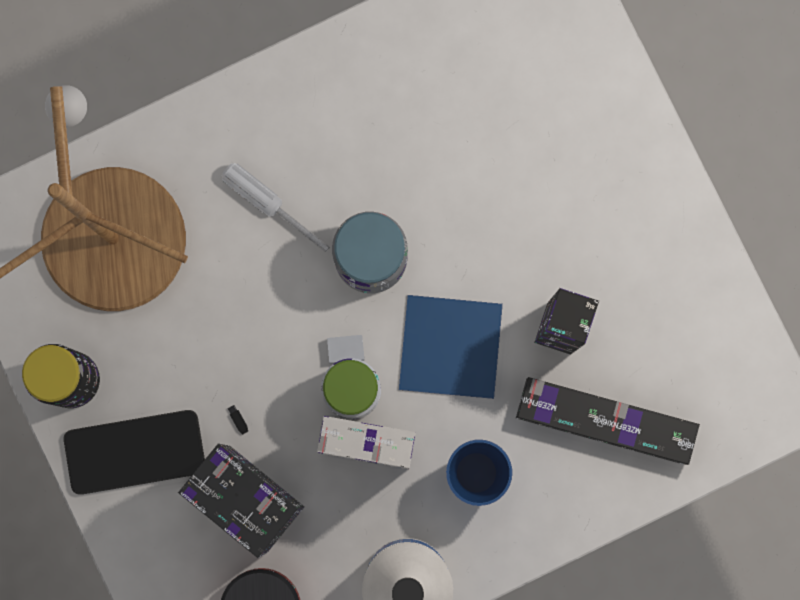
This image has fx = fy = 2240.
Range to the tile at column 450, row 346, in metres? -> Relative to the camera, the tile at column 450, row 346 sits at a depth of 2.41 metres.
What's the depth to the jar at column 60, row 376, in metres? -> The jar at column 60, row 376 appears at a camera distance of 2.26 metres.
How long would a straight line from the cup at column 479, row 472 to the tile at column 450, row 346 be, in metres? -> Between the cup at column 479, row 472 and the tile at column 450, row 346, the distance is 0.14 metres.
depth from camera for the box at column 607, row 421
Measure in metres. -> In this image, the depth of the box at column 607, row 421 is roughly 2.37 metres.
What depth would a depth sensor at the camera report for the cup at column 479, row 472, in metres? -> The cup at column 479, row 472 appears at a camera distance of 2.40 metres.
If you stretched a string from the box at column 607, row 421 straight to the jar at column 60, row 376, how long would it be, in metres? -> A straight line from the box at column 607, row 421 to the jar at column 60, row 376 would be 0.57 metres long.
How far does point column 674, row 15 sit from point column 767, row 125, in metres? -> Measured in 3D, the distance from point column 767, row 125 to point column 674, row 15 is 0.20 metres.
